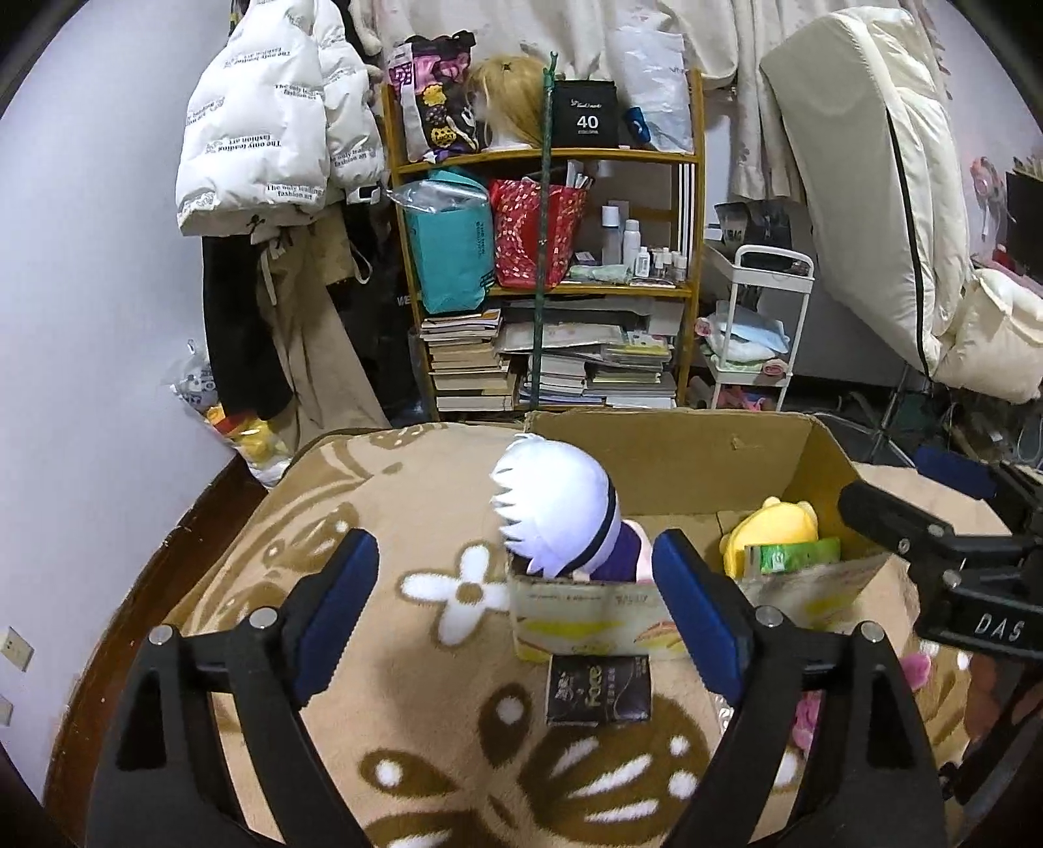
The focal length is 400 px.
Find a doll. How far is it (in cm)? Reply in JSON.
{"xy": [555, 519], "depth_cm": 17.1}
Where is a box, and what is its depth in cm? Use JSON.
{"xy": [685, 451], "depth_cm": 29.3}
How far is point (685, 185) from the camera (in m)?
0.833
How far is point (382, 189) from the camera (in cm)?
71.7
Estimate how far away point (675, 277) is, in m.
0.876
